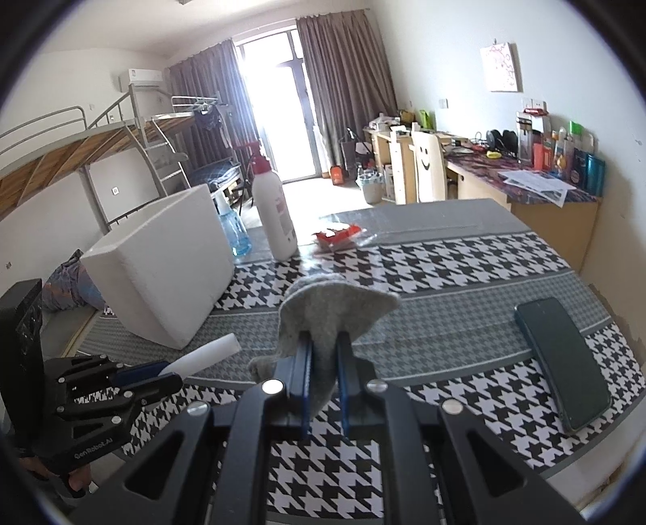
> The surface at <134, 413> and the surface at <303, 468>: which of them is farther from the lens?
A) the surface at <303, 468>
B) the surface at <134, 413>
A)
> From where the camera sits, does the surface at <468, 242> lie nearer than the surface at <310, 155>?
A) No
B) Yes
B)
> From this vantage point, how far off is the surface at <235, 93>?
A) 5.15 metres
B) 2.80 metres
C) 1.52 metres
D) 0.82 metres
B)
> Depth estimate for the surface at <201, 117>, please.
A) 1.55 metres
B) 2.22 metres
C) 3.16 metres
D) 4.50 metres
B)
> Estimate the distance between the camera and the surface at <192, 102>.
A) 2.11 metres
B) 0.96 metres
C) 0.44 metres
A)
> what's the real distance the surface at <192, 102> to the surface at <303, 468>
A) 2.20 metres
B) 3.34 metres
B)
> Q: distance between the surface at <201, 117> and the surface at <235, 93>?
A) 1.05 metres
B) 2.17 metres
A)
